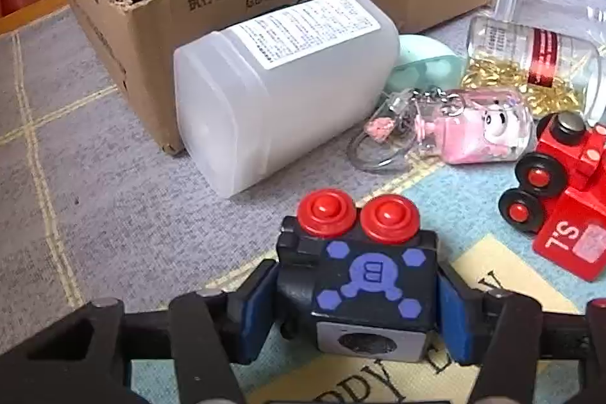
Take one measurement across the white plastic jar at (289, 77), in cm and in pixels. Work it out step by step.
Physical size ≈ 10.0 cm
Opposite edges: (180, 135), (393, 24)
Apparent size = √((393 − 180)² + (135 − 24)²) = 240 px
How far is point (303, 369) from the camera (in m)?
0.142
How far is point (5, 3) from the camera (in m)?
0.586
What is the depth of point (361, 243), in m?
0.145
